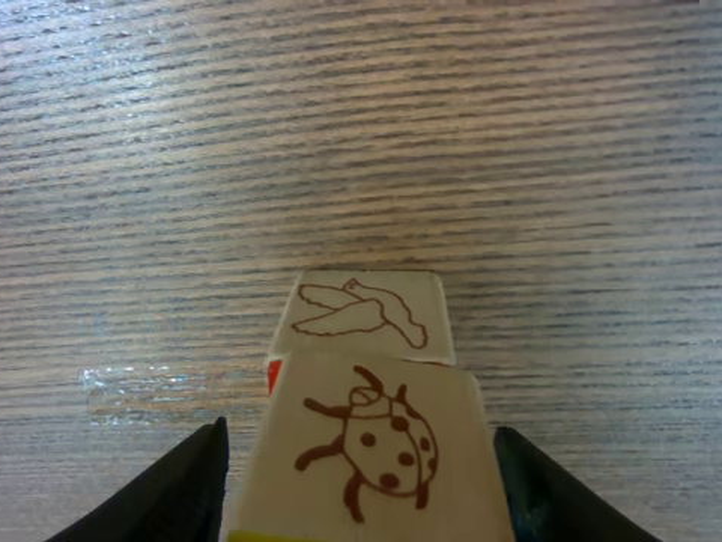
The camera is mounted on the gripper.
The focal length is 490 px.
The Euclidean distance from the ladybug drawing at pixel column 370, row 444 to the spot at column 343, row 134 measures 0.055 m.
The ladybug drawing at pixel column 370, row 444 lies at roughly 0.060 m from the camera.
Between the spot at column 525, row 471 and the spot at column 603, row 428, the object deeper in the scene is the spot at column 603, row 428.
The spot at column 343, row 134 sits 0.089 m from the camera.
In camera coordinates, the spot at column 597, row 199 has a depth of 0.092 m.
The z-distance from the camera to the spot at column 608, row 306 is 0.102 m.
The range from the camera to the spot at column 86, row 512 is 0.143 m.
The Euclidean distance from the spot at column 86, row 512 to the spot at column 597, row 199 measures 0.160 m.
